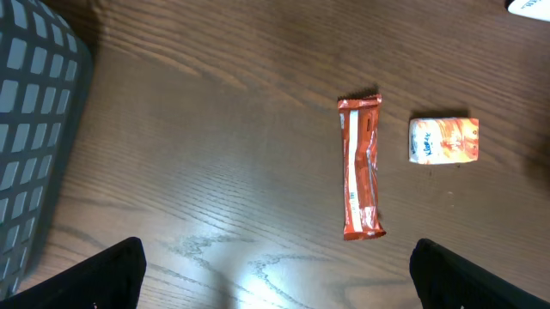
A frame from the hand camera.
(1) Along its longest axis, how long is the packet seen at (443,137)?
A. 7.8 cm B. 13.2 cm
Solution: A.
